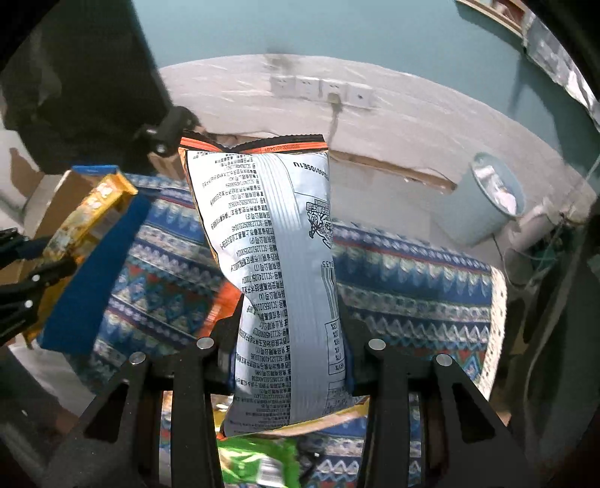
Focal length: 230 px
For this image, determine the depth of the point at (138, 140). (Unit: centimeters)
~74 cm
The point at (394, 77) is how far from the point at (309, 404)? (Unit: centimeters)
~75 cm
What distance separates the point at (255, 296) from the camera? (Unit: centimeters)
~8 cm
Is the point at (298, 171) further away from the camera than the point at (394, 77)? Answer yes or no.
no
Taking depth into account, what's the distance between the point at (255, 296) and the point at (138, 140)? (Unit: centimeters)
~101 cm
